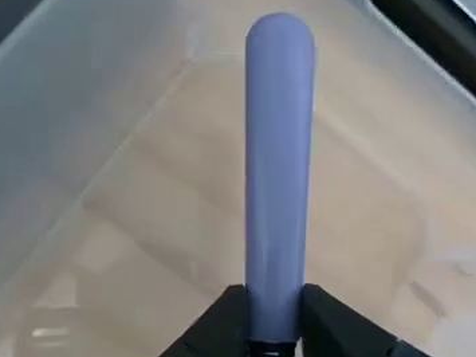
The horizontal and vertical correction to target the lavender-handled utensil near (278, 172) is 2 millimetres to the left and 32 millimetres up.
